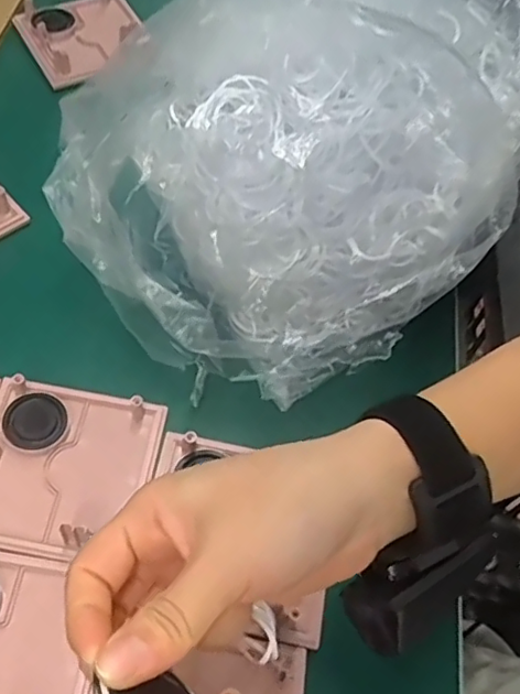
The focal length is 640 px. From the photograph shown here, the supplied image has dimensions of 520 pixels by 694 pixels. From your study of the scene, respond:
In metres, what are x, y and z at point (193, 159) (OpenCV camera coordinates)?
(-0.039, -0.105, 0.378)

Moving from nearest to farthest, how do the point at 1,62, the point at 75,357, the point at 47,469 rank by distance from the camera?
the point at 47,469
the point at 75,357
the point at 1,62

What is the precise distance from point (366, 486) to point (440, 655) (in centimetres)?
18.4

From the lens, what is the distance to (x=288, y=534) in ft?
0.683

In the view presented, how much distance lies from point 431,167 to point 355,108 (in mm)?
56

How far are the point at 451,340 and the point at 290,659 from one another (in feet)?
0.854

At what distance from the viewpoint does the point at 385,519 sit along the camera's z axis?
0.233 m

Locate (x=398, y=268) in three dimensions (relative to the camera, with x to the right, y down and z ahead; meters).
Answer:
(0.082, -0.046, 0.409)

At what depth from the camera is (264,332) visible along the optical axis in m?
0.444

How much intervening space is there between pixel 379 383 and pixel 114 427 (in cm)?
21.5

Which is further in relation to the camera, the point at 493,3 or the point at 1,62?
the point at 1,62

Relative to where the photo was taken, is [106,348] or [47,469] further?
[106,348]

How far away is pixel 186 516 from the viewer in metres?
0.221

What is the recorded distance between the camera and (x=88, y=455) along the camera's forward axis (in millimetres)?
376

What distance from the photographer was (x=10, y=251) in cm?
47.0

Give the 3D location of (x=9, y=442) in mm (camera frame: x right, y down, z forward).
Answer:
(-151, 57, 369)

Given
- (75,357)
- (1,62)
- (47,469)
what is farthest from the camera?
(1,62)

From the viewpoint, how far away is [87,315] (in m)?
0.479

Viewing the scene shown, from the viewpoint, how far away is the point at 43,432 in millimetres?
378

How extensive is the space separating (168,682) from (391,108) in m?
0.335

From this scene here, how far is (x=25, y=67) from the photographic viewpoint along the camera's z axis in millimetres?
572

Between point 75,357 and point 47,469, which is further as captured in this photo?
point 75,357

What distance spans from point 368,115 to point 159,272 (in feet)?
0.478
